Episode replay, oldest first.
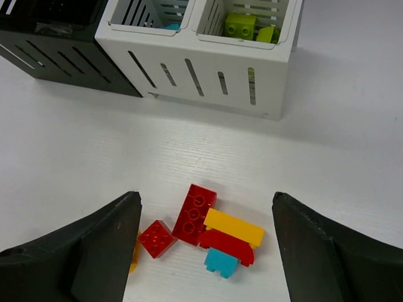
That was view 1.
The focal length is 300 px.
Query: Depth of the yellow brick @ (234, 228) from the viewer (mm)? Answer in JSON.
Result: {"value_mm": 311}
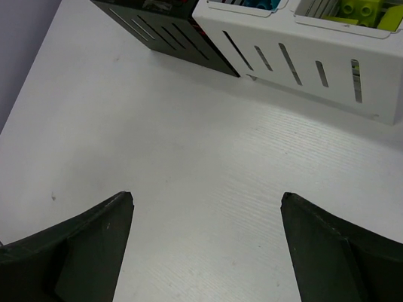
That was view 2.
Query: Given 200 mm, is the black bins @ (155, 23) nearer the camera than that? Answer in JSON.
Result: {"value": false}
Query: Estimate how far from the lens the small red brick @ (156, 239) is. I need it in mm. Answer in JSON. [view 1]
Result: {"value_mm": 335}
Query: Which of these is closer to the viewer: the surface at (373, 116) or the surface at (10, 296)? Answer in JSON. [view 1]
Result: {"value": "surface at (10, 296)"}
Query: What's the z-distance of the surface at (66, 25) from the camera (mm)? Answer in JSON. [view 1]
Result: {"value_mm": 303}
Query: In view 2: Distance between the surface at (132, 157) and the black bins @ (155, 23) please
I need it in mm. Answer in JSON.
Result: {"value_mm": 201}
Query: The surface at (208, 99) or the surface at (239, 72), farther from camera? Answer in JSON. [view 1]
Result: {"value": "surface at (208, 99)"}
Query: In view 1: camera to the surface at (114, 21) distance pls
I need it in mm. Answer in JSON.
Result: {"value_mm": 300}
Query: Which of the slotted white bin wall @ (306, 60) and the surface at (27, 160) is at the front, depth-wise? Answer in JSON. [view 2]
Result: {"value": "slotted white bin wall @ (306, 60)"}
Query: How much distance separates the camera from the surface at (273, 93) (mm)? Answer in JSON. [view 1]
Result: {"value_mm": 302}
